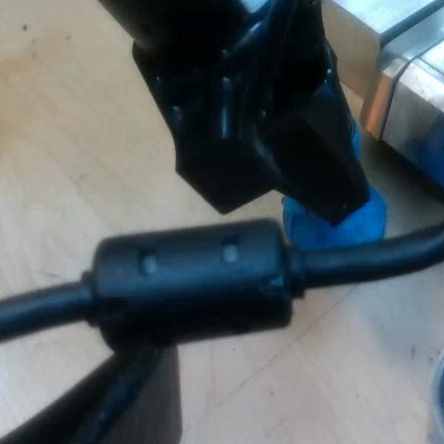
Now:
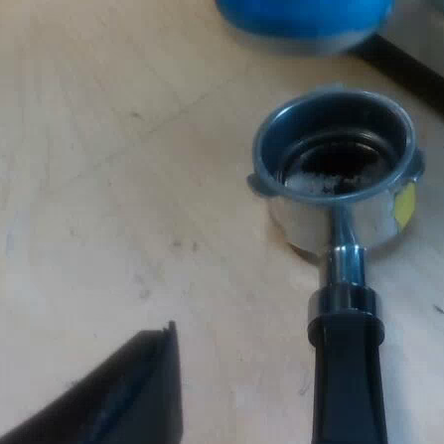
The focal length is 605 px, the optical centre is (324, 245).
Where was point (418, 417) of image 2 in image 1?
out of view
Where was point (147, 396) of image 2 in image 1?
on the gripper
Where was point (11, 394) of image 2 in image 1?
out of view
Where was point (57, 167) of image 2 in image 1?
[221, 369]
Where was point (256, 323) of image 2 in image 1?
out of view
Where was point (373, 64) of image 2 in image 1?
out of view
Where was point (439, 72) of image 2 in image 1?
out of view
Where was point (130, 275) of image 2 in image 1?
out of view
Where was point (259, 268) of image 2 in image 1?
out of view
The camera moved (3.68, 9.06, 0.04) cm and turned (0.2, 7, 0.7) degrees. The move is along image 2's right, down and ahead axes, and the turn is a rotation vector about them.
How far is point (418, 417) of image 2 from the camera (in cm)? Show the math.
In image 1: out of view, so can't triangulate
Depth ≈ 20.6 cm
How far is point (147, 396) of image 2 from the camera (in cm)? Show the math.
In image 1: it moves with the camera, so can't triangulate
Depth ≈ 9.6 cm
